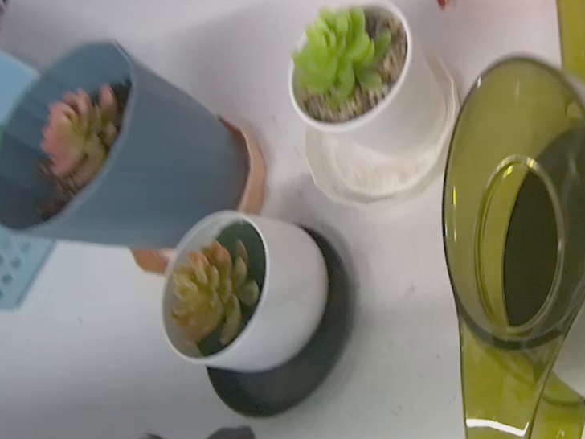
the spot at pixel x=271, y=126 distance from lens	500mm.
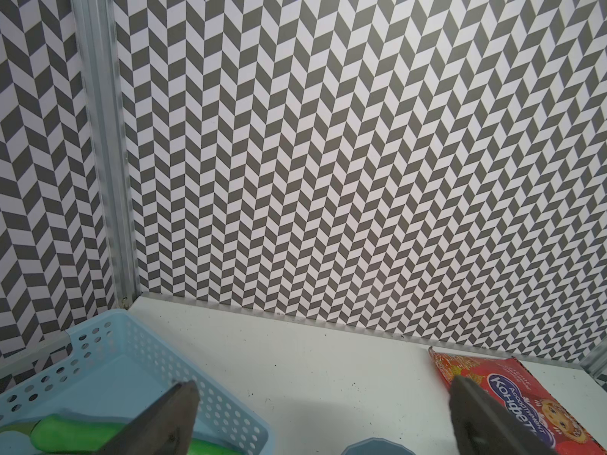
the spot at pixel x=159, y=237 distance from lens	493mm.
